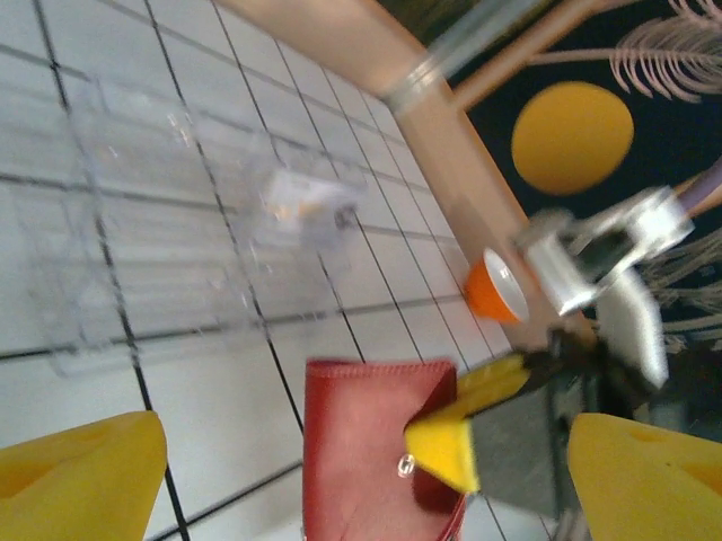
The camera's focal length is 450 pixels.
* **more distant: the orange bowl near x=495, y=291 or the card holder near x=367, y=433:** The orange bowl.
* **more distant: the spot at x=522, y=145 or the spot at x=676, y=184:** The spot at x=522, y=145.
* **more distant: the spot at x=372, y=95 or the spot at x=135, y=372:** The spot at x=372, y=95.
